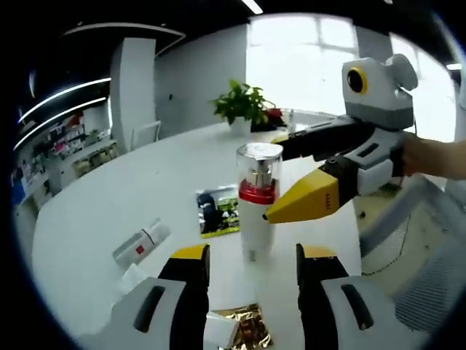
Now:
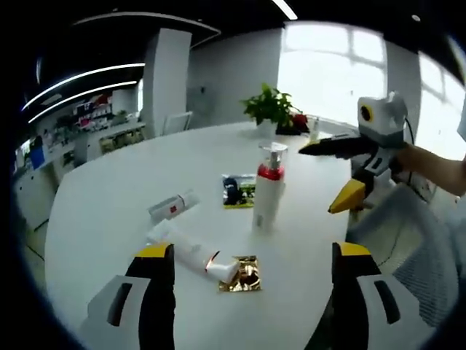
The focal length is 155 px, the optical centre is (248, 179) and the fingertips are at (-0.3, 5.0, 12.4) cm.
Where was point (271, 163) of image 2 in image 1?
[259, 178]
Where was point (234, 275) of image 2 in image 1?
[234, 335]
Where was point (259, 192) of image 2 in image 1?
[246, 214]
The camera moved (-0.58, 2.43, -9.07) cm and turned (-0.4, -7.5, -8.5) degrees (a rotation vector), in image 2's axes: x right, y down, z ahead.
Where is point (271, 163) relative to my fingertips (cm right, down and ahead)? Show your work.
Same point in image 1: (259, 178)
Lens distortion: small
With the camera's turn undone = (259, 178) rotated by (0.4, 7.5, 8.5) degrees = (280, 180)
Disparity in y = 180 − 163 = 17 px
Pixels from centre = 180 − 179 = 1 px
Depth = (focal length × move down − pixels from centre × move ahead) ÷ disparity = (155 × 2.43 − 1 × (-9.07)) ÷ 17 = (376.65 − (-9.07)) ÷ 17 = 385.72 ÷ 17 = 22.7 cm
Right of the camera = (x − centre x) × depth ÷ focal length = (271 − 248) × 22.7 ÷ 155 = 3.4 cm
Down from the camera = (y − centre y) × depth ÷ focal length = (163 − 179) × 22.7 ÷ 155 = -2.3 cm
Offset = (right, down, depth) − fingertips = (3.4, -2.3, 22.7) − (-0.3, 5.0, 12.4) = (3.7, -7.3, 10.3) cm
Between the fingers? no
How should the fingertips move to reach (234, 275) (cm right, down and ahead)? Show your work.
Same point in image 1: (234, 335)
Lens distortion: too large to triangulate
Estimated depth ≈ 19.1 cm
Right of the camera ≈ -2.0 cm
Down from the camera ≈ 13.7 cm
Offset = (right, down, depth) − fingertips = (-2.0, 13.7, 19.1) − (-0.3, 5.0, 12.4) = (-1.7, 8.7, 6.7) cm
Between the fingers? no
